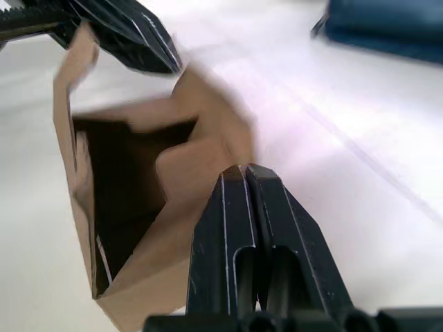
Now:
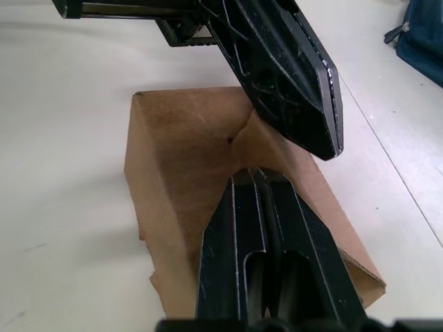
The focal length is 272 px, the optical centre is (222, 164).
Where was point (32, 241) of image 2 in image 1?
[11, 269]
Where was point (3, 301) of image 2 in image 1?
out of view
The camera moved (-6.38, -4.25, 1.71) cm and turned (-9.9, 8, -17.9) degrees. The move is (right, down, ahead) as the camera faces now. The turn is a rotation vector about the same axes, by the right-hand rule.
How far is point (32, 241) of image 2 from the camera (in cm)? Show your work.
Same point in image 1: (11, 269)
Lens distortion: too large to triangulate
Depth by eye: about 12.1 cm
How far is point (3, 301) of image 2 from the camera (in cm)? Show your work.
Same point in image 1: out of view, so can't triangulate
Depth by eye: about 10.7 cm
